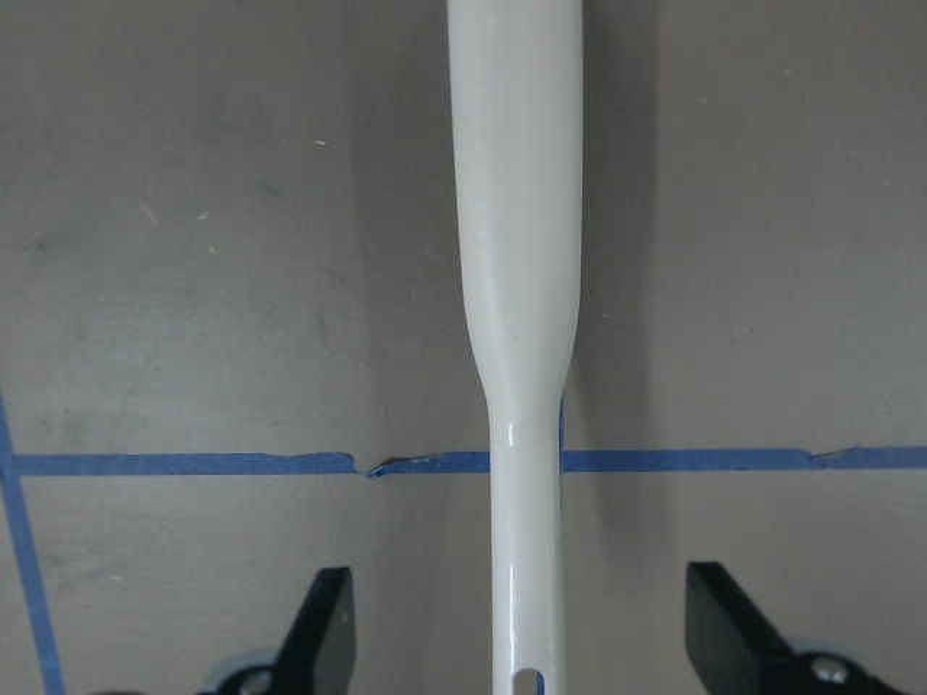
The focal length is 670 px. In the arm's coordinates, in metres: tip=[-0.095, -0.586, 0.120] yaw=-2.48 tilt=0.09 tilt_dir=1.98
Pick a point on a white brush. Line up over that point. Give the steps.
White brush: at (516, 288)
Going straight down, the gripper lands at: (509, 496)
Error right in the picture ~ 0.003 m
Error up in the picture ~ 0.066 m
Picture right, in the arm's axes = (cos(yaw), sin(yaw)) = (cos(-2.48), sin(-2.48)) = (-0.789, -0.614)
Picture up, in the arm's axes = (-sin(yaw), cos(yaw)) = (0.614, -0.789)
Move = error right * picture right + error up * picture up = 0.003 * (-0.789, -0.614) + 0.066 * (0.614, -0.789) = (0.038, -0.054) m
Target = tip + move = (-0.095, -0.586) + (0.038, -0.054) = (-0.057, -0.640) m
Distance to move = sqrt(0.038**2 + (-0.054)**2) = 0.066 m
Lined up to begin with (within 0.02 m)? 0.066 >= 0.02, so no
